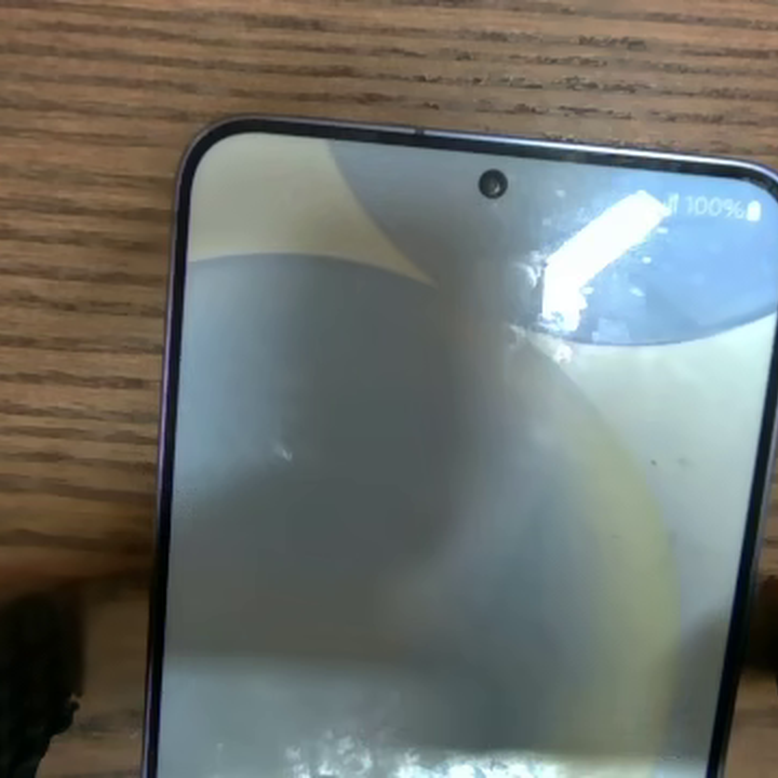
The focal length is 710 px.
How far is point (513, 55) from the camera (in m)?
0.09
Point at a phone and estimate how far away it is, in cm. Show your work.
Location: (426, 692)
Opposite edges: (161, 444), (768, 482)
Span in pixels = sqrt((768 - 161)^2 + (482 - 444)^2) = 608 px
True span: about 7.7 cm
Depth = focal length * true span / span in pixels = 710 * 7.7 / 608 = 9.0 cm
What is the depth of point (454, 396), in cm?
8.8
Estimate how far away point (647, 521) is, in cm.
9.0
